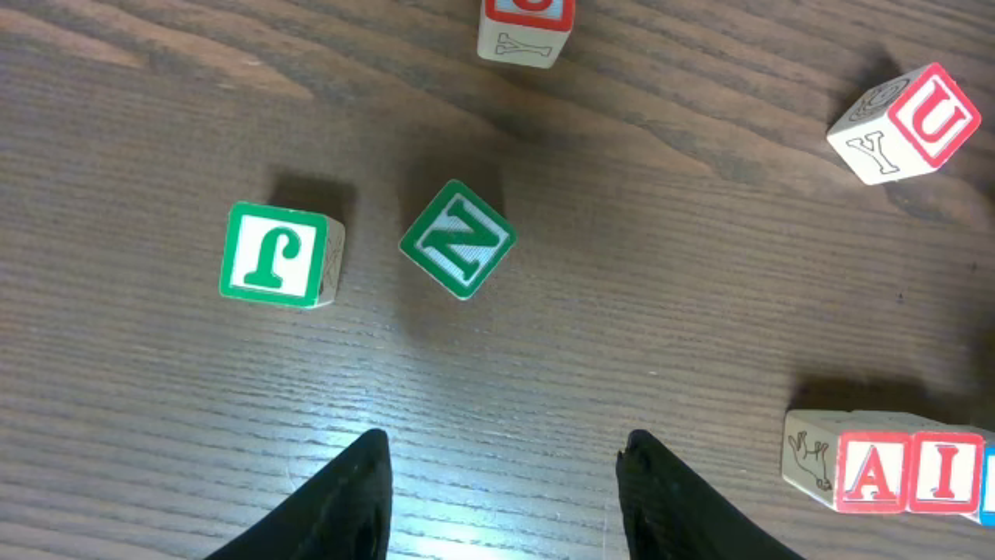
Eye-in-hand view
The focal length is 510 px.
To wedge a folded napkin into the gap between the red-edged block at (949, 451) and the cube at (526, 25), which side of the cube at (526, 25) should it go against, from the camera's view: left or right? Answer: right
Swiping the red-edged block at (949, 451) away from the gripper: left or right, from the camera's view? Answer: right
